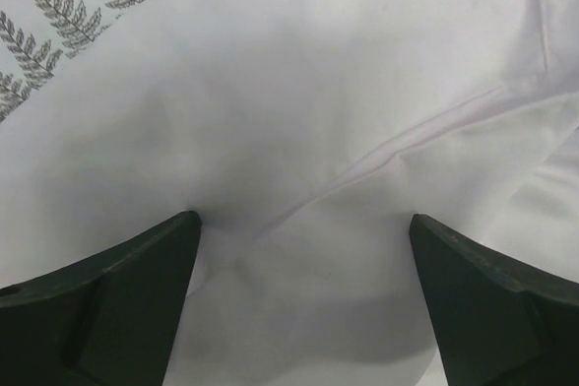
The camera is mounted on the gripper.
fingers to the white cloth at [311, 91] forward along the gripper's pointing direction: 1.5 in
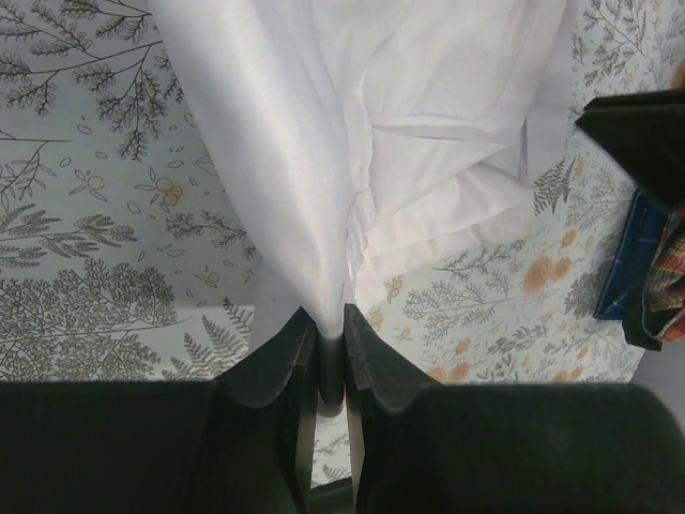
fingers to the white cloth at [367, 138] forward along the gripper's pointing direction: 6.6 in
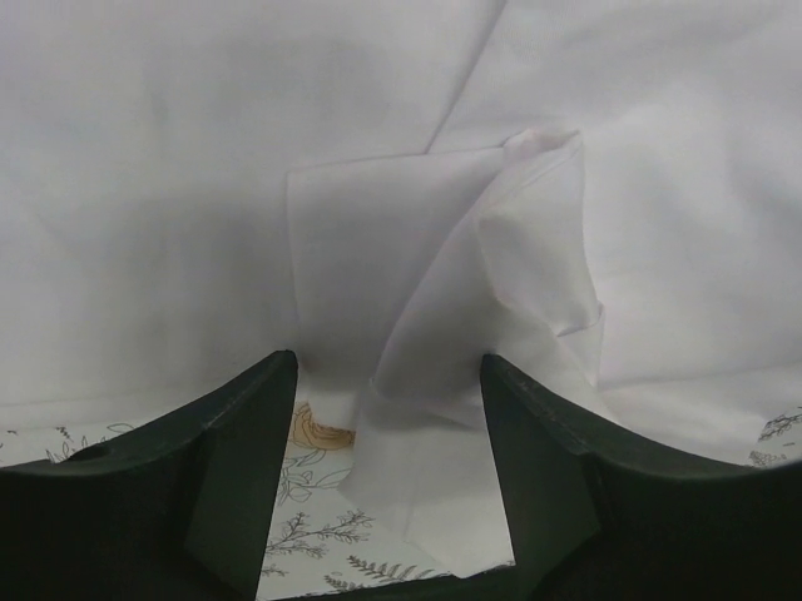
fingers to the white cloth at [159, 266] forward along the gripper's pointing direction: 0.5 in
